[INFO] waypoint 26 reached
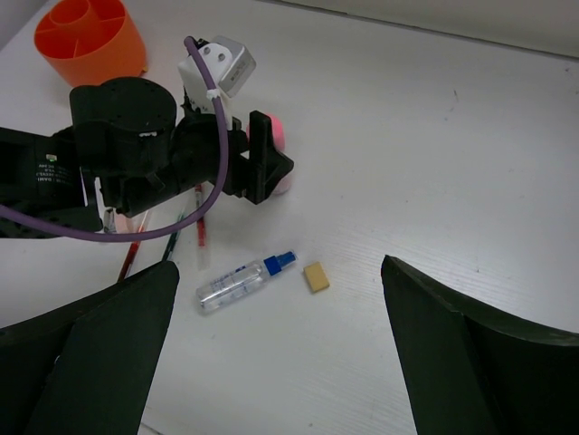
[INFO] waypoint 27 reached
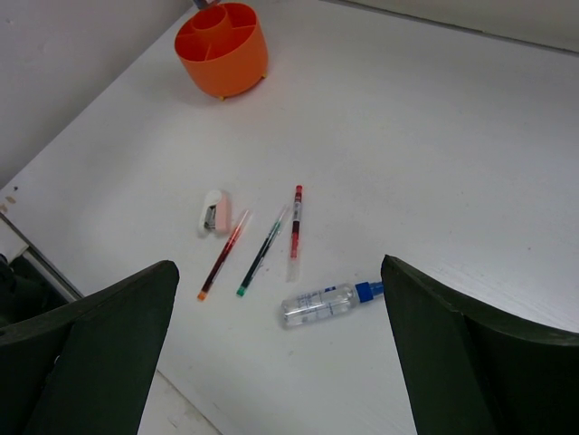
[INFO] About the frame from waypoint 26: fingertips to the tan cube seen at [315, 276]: 29.8 cm
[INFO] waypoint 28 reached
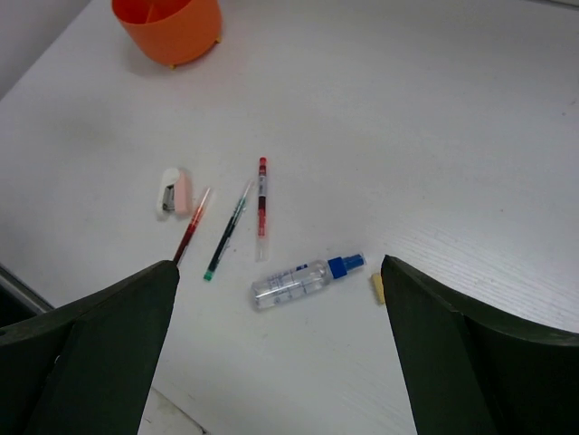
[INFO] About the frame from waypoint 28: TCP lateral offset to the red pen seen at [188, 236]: 12.6 cm to the left
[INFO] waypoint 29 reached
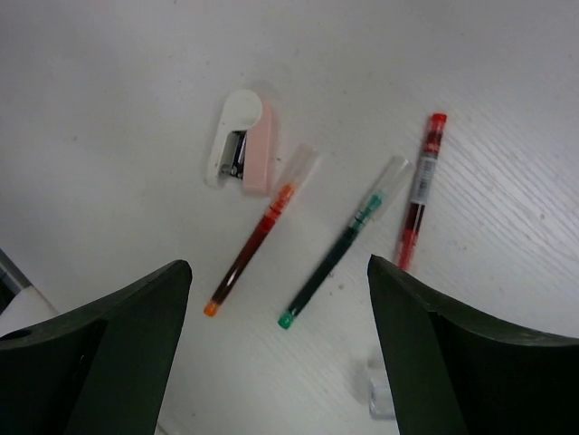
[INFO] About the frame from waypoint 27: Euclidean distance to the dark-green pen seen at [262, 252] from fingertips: 33.8 cm
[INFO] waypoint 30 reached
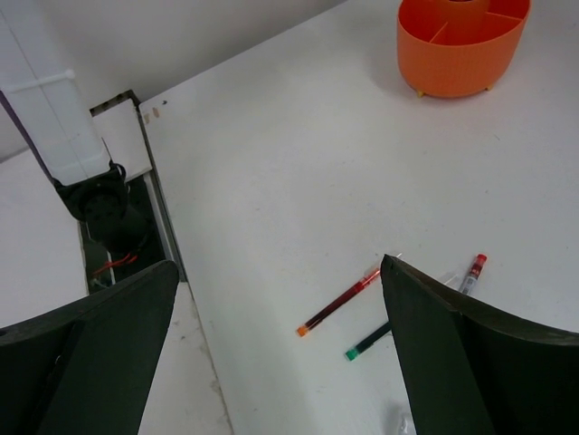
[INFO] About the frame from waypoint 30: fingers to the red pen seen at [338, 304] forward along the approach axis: 9.6 cm
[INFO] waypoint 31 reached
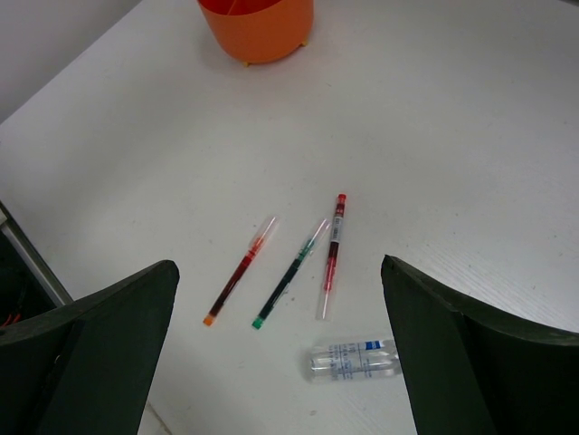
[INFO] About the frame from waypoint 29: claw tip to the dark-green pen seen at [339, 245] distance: 9.9 cm
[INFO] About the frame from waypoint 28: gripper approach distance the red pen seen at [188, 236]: 19.9 cm
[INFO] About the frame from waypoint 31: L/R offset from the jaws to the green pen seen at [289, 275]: 0.4 cm to the right
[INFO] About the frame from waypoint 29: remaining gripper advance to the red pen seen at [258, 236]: 7.1 cm
